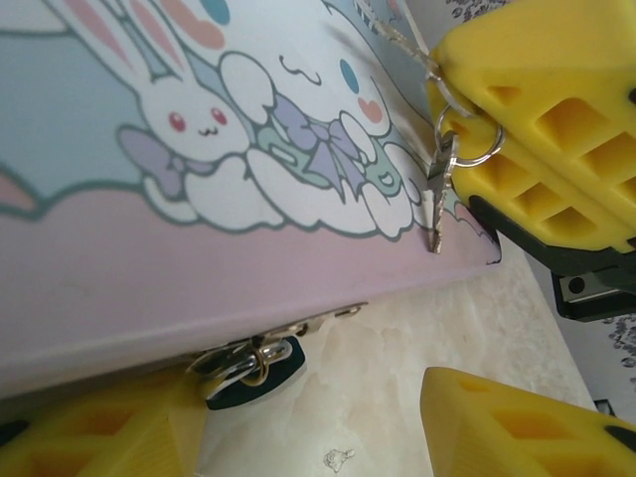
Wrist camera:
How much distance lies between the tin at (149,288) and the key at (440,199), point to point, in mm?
66 millimetres
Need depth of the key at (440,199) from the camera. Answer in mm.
86 millimetres
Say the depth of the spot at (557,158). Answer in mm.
85 millimetres
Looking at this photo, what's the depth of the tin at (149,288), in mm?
38 millimetres
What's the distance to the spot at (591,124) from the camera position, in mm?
78 millimetres
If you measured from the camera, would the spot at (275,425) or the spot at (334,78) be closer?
The spot at (334,78)
